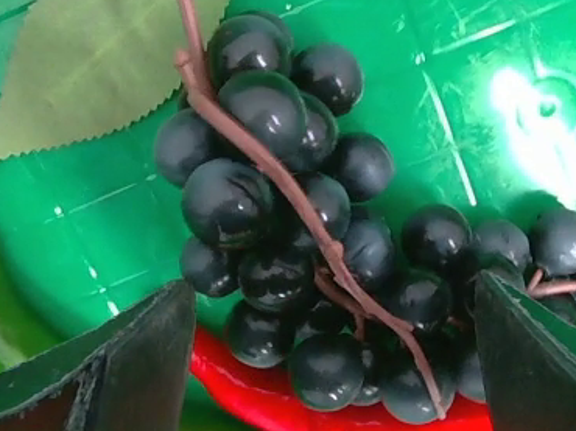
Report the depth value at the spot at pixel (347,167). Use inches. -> 5.8 in
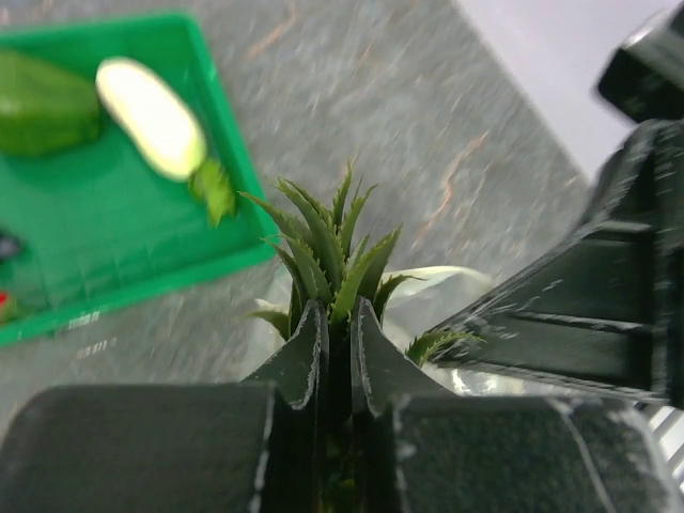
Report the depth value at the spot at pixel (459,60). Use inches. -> 20.4 in
